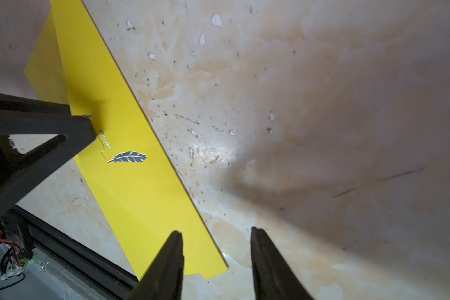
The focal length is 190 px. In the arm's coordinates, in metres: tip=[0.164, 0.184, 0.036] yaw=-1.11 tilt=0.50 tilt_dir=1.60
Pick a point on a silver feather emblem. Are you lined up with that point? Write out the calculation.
Silver feather emblem: pixel (127, 157)
Where the gripper would land: (237, 208)
Gap right in the image ≈ -0.090 m
Gap up in the image ≈ 0.017 m
Image right, in the arm's axes = (cos(yaw), sin(yaw)) = (cos(-1.11), sin(-1.11)) = (0.445, -0.896)
Image up, in the arm's axes = (-sin(yaw), cos(yaw)) = (0.896, 0.445)
Move = gap right × image right + gap up × image up = -0.090 × (0.445, -0.896) + 0.017 × (0.896, 0.445) = (-0.025, 0.088) m
Goal = tip + move = (0.164, 0.184) + (-0.025, 0.088) = (0.139, 0.272) m
Distance to move = √((-0.025)² + 0.088²) = 0.091 m
Lined up (within 0.02 m)? 0.091 ≥ 0.02, so no
